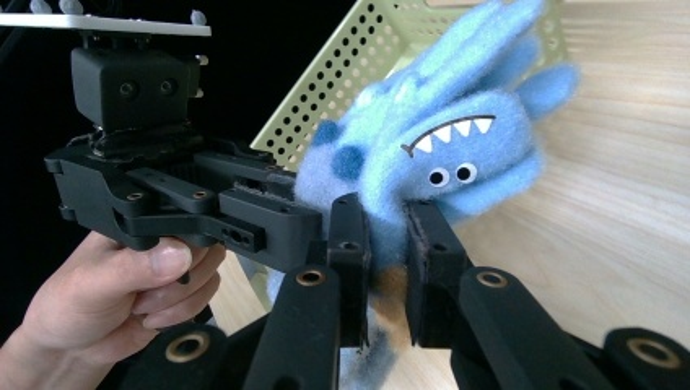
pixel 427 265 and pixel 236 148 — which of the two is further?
pixel 236 148

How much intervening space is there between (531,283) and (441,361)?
7.7cm

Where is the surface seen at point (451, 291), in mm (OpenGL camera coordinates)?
(21, -19, -68)

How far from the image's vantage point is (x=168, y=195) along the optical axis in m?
0.133

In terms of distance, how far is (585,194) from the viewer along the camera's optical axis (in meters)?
0.223

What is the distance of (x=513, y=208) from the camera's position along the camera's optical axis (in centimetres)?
24.9

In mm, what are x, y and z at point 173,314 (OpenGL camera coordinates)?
(-94, -66, -194)

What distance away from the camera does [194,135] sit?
19.3cm

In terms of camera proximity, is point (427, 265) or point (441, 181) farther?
point (441, 181)

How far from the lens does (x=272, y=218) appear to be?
12.0 centimetres

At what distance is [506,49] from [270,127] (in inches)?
12.23

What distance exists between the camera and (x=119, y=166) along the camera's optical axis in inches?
5.99

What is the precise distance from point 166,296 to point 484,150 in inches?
6.88

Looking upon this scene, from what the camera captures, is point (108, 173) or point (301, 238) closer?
point (301, 238)

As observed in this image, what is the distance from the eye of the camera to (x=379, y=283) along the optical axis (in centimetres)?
8.5

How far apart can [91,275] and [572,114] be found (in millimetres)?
307

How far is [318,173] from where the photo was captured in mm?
114

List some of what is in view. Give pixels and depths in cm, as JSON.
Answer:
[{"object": "basket", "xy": [383, 65], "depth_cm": 40.6}]
